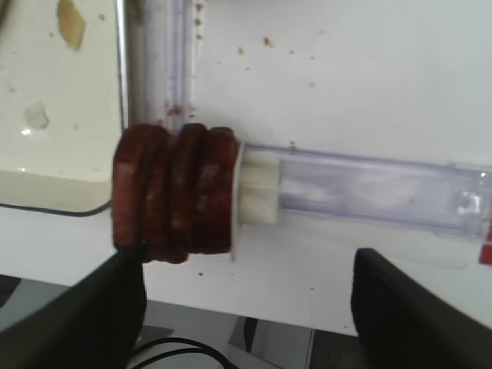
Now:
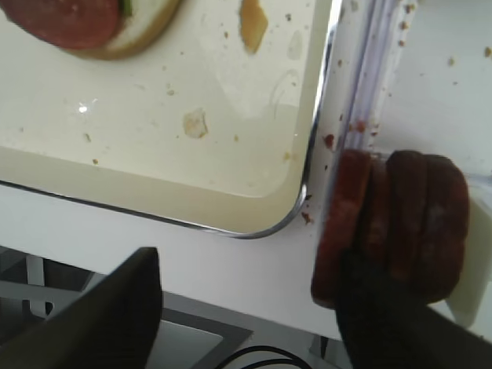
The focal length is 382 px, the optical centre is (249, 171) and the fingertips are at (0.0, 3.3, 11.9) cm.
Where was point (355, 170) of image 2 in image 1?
[134, 138]
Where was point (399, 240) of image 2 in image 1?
[172, 194]
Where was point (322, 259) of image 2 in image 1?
[114, 216]
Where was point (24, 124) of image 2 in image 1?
out of view
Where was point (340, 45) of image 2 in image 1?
[151, 41]
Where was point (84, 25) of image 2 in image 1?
out of view
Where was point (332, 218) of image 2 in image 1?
[115, 180]
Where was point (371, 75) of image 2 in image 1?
[178, 66]
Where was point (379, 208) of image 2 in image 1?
[155, 169]
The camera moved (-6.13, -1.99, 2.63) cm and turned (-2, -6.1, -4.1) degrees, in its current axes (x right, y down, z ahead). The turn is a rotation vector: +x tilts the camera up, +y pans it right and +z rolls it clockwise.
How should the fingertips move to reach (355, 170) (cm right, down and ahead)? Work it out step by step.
In image 1: (134, 138)
Lens distortion: small
Without the rotation = (134, 138) rotated by (2, 6.1, 4.1) degrees = (180, 119)
Parallax in x = 180 − 355 = -175 px
Pixels from centre = 180 − 249 = -69 px
Depth = (focal length × move right − pixels from centre × move ahead) / parallax = (382 × (-6.13) − (-69) × 2.63) / (-175) = (-2341.66 − (-181.47)) / (-175) = -2160.19 / (-175) = 12.3 cm
Right of the camera = (x − centre x) × depth / focal length = (355 − 249) × 12.3 / 382 = 3.4 cm
Down from the camera = (y − centre y) × depth / focal length = (170 − 171) × 12.3 / 382 = 0.0 cm
Offset = (right, down, depth) − fingertips = (3.4, 0.0, 12.3) − (0.0, 3.3, 11.9) = (3.4, -3.3, 0.4) cm
Between the fingers? no
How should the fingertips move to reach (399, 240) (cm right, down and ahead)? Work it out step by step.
In image 1: (172, 194)
Lens distortion: small
Without the rotation = (172, 194) rotated by (2, 6.1, 4.1) degrees = (213, 176)
Parallax in x = 213 − 399 = -186 px
Pixels from centre = 213 − 249 = -36 px
Depth = (focal length × move right − pixels from centre × move ahead) / parallax = (382 × (-6.13) − (-36) × 2.63) / (-186) = (-2341.66 − (-94.68)) / (-186) = -2246.98 / (-186) = 12.1 cm
Right of the camera = (x − centre x) × depth / focal length = (399 − 249) × 12.1 / 382 = 4.8 cm
Down from the camera = (y − centre y) × depth / focal length = (240 − 171) × 12.1 / 382 = 2.2 cm
Offset = (right, down, depth) − fingertips = (4.8, 2.2, 12.1) − (0.0, 3.3, 11.9) = (4.8, -1.1, 0.2) cm
Between the fingers? maybe
